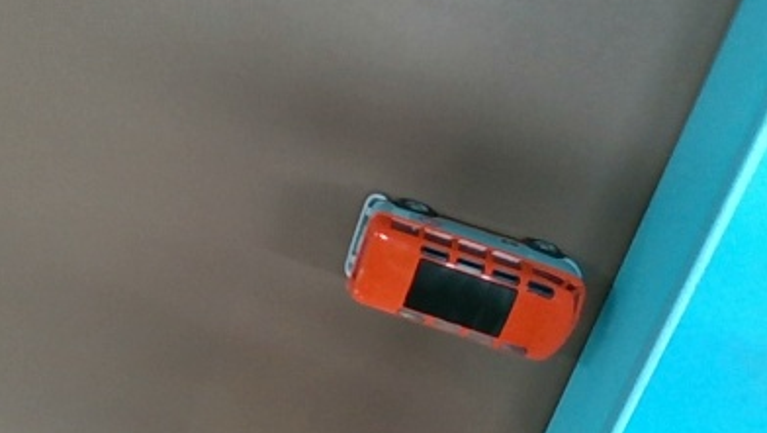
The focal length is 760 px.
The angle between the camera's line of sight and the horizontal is 74°.
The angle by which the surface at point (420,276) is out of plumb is 87°.
